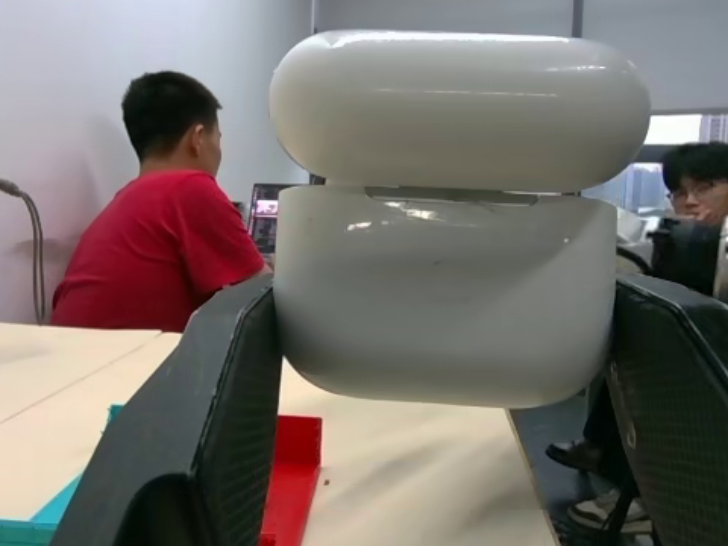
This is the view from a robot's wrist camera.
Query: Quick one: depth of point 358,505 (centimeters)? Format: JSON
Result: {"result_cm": 35.2}
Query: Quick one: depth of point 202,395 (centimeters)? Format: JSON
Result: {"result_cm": 6.5}
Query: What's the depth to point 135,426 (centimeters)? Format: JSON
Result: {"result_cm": 6.3}
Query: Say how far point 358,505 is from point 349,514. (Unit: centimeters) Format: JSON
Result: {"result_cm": 1.1}
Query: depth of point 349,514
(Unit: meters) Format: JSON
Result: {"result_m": 0.342}
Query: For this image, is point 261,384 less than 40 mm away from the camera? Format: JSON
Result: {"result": false}
